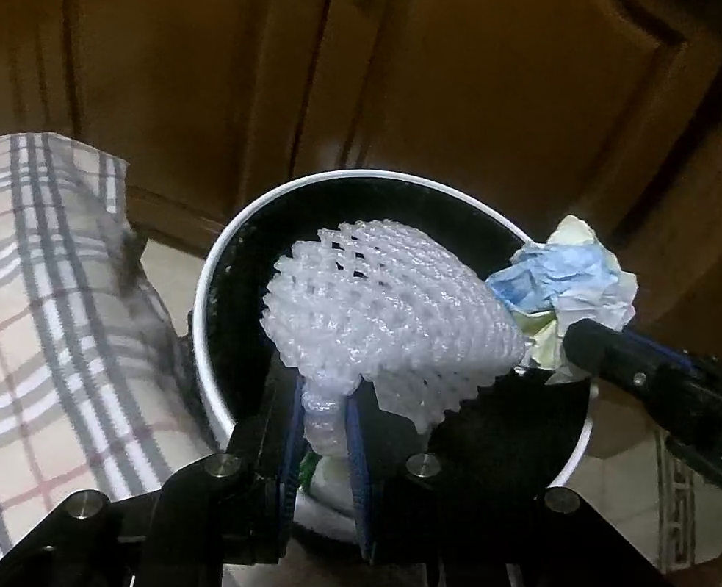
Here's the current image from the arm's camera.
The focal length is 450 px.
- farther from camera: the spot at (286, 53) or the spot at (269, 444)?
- The spot at (286, 53).
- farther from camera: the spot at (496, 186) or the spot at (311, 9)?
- The spot at (496, 186).
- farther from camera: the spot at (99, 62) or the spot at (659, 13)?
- The spot at (99, 62).
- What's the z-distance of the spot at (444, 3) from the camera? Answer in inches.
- 16.0 inches.
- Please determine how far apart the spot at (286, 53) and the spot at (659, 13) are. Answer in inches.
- 17.4 inches.
